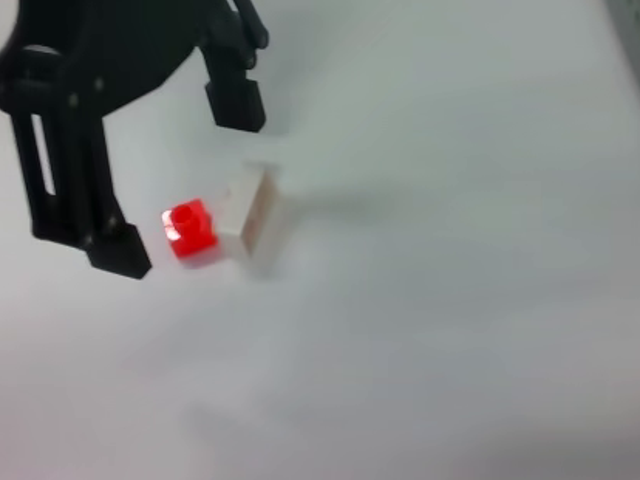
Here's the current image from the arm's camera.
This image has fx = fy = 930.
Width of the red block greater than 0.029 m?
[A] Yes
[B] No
[B] No
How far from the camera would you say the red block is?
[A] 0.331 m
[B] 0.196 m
[A] 0.331 m
